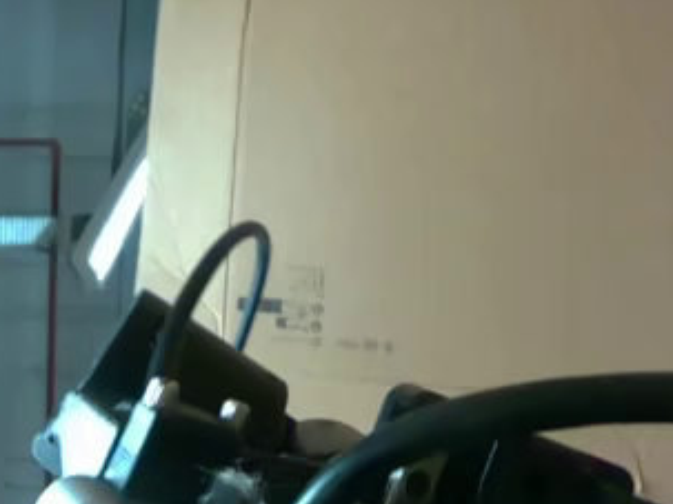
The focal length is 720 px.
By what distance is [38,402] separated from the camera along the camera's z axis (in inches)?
152.12

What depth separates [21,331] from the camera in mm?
3719

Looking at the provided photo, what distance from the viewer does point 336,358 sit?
3.413ft

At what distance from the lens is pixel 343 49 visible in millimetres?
1058

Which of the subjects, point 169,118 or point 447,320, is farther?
point 169,118

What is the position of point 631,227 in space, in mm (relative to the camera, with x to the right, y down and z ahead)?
(384, -32, 957)

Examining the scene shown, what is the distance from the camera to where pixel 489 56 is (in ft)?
3.295

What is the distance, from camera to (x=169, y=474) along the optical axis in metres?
0.198

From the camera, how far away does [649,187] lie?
3.129 feet

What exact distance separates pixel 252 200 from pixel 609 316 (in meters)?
0.524

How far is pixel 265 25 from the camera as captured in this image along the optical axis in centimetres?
108.9

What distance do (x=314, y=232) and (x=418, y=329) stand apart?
206 mm

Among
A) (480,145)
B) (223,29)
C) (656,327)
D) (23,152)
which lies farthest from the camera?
(23,152)

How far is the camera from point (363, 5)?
3.449 ft

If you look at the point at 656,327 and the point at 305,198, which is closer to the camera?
the point at 656,327

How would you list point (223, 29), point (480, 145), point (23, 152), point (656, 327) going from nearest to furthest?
point (656, 327), point (480, 145), point (223, 29), point (23, 152)

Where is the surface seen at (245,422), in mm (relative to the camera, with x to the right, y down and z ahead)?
(-30, 55, 232)

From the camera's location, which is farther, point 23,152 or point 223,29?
point 23,152

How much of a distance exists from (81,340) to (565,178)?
3.339 metres

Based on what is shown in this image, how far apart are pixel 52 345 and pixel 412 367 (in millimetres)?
3250

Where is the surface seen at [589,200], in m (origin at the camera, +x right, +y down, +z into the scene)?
(0.334, -0.068, 0.970)

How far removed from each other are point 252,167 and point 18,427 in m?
3.249

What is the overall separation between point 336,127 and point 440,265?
0.251 metres
